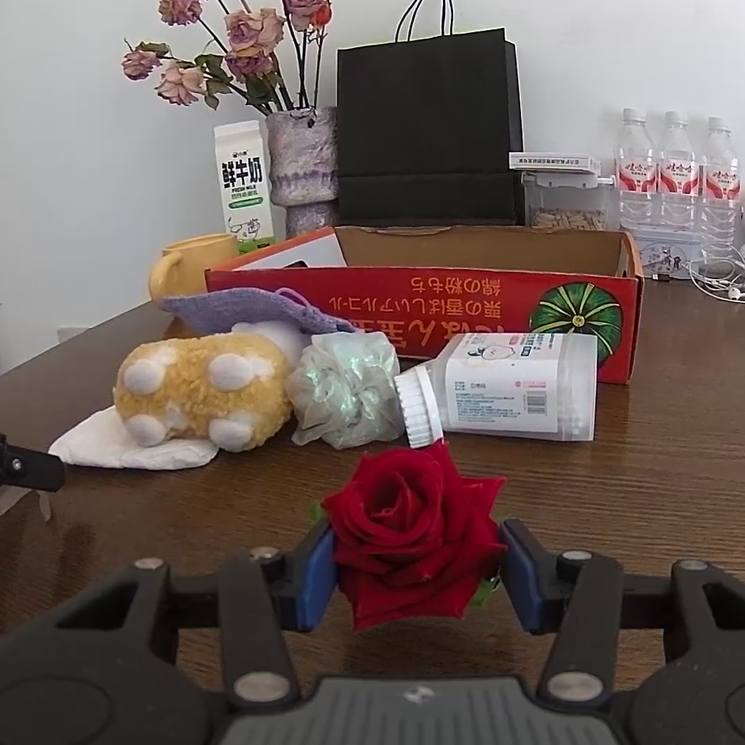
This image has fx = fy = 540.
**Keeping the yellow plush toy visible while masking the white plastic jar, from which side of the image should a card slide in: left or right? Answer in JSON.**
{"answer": "right"}

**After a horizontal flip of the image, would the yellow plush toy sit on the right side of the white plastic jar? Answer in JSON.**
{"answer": "yes"}

